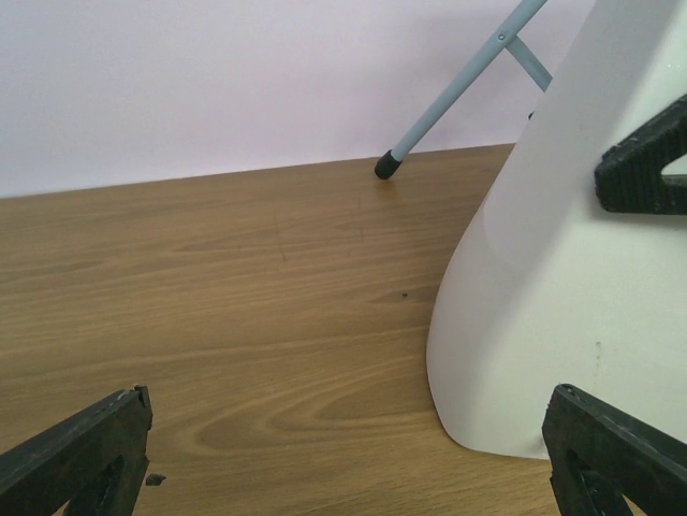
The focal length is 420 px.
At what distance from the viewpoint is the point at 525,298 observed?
153 millimetres

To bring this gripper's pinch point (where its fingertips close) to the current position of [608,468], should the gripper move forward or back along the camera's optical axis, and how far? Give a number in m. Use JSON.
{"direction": "back", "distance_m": 0.024}

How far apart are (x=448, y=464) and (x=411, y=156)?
1.101 feet

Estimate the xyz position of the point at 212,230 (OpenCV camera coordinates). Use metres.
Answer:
(-0.105, -0.026, 0.341)

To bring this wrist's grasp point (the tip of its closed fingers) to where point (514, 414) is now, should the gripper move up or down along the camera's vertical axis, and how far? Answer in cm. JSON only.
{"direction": "down", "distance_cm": 2.9}

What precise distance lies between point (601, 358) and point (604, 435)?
0.321 ft

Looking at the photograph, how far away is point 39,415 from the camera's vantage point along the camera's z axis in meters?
0.209

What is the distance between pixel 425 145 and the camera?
0.479 meters

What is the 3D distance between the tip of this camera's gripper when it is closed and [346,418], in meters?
0.118

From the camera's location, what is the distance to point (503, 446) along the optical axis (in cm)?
18.3

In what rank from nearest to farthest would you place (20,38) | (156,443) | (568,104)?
1. (568,104)
2. (156,443)
3. (20,38)

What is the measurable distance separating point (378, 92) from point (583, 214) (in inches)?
14.04

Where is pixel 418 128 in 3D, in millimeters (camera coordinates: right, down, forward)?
(66, -117, 367)

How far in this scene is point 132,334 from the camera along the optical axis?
9.91 inches

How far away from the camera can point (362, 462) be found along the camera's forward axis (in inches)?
7.40

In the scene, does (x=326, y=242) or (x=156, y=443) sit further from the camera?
(x=326, y=242)

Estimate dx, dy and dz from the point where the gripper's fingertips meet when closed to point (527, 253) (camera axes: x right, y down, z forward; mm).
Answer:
(66, -38, 56)

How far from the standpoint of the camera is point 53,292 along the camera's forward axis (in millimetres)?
284

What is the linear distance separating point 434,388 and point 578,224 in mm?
110

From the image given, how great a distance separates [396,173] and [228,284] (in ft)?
0.698

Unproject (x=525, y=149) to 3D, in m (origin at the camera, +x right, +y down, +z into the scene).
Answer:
(0.071, -0.044, 0.163)

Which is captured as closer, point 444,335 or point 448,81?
point 444,335

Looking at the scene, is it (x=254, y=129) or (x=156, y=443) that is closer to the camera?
(x=156, y=443)

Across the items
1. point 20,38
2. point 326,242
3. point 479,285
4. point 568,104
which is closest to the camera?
point 568,104

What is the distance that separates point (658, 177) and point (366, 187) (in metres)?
0.291

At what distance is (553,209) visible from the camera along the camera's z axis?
14.3cm

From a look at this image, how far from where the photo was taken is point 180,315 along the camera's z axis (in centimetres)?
26.5
